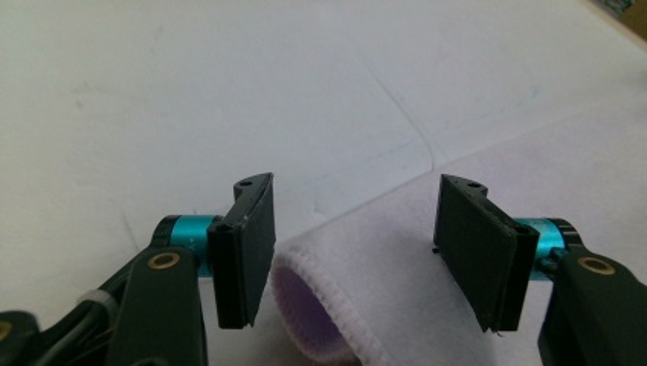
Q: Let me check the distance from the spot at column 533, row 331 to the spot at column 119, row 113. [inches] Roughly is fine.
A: It's about 7 inches.
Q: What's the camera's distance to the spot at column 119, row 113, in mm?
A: Somewhere near 142 millimeters.
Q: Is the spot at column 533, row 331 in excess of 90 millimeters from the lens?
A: Yep.
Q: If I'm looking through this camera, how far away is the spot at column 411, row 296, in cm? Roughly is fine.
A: Roughly 10 centimeters.
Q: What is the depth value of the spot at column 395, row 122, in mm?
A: Maybe 182 millimeters.
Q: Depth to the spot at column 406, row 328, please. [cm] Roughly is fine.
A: Approximately 9 centimeters.
